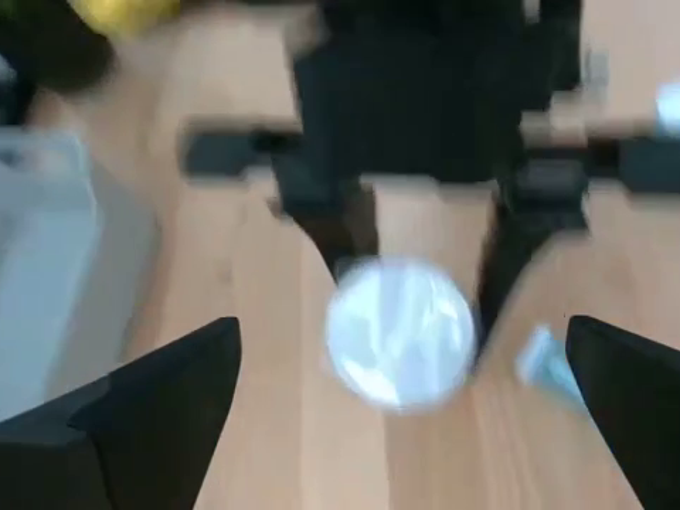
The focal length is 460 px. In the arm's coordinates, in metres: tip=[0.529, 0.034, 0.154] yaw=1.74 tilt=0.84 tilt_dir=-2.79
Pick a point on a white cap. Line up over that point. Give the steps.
White cap: at (400, 320)
Where the gripper would land: (420, 368)
Offset right in the picture ≈ -0.005 m
Offset up in the picture ≈ 0.014 m
Picture right, in the arm's axes = (cos(yaw), sin(yaw)) = (cos(1.74), sin(1.74)) = (-0.168, 0.986)
Picture up, in the arm's axes = (-sin(yaw), cos(yaw)) = (-0.986, -0.168)
Move = offset right · picture right + offset up · picture up = -0.005 · (-0.168, 0.986) + 0.014 · (-0.986, -0.168) = (-0.013, -0.007) m
Target = tip + move = (0.529, 0.034) + (-0.013, -0.007) = (0.516, 0.027) m
Length of the move = √((-0.013)² + (-0.007)²) = 0.015 m
Lined up to begin with (within 0.02 m)? 0.015 < 0.02, so yes
